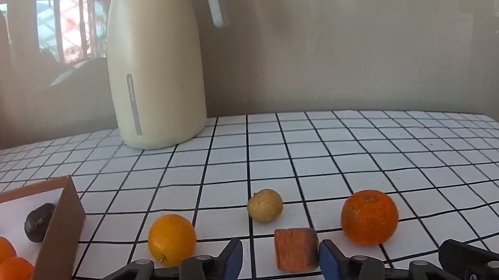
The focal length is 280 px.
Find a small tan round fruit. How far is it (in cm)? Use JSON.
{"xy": [265, 205], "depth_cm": 20.8}
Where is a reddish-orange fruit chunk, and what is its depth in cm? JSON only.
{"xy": [295, 249], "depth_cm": 15.9}
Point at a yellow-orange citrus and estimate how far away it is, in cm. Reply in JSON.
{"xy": [171, 238], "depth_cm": 16.8}
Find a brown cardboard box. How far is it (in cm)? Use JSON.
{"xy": [60, 237], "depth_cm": 15.6}
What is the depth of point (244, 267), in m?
0.182
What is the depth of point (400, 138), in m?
0.364
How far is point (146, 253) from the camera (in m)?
0.189
